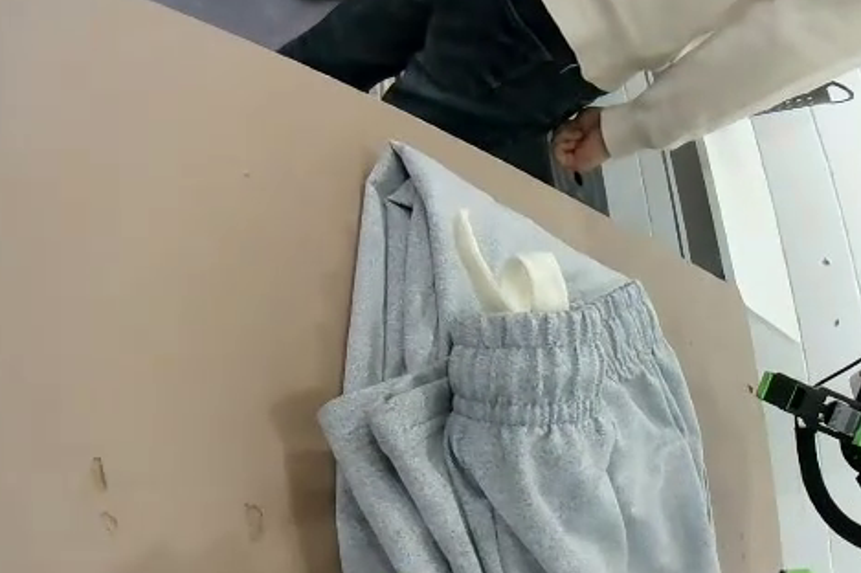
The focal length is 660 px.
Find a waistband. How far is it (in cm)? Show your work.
Pixel: (536, 368)
Edge pixels: (546, 313), (567, 421)
Span in the image = √((567 − 546)² + (421 − 313)²) = 110 px
Real span ≈ 4.3 cm
Depth = focal length × real span ÷ span in the image = 660 × 4.3 ÷ 110 = 25.8 cm
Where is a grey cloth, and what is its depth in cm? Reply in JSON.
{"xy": [520, 450], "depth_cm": 24.1}
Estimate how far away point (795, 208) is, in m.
1.743
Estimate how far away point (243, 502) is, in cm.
19.2
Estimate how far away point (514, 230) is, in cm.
35.7
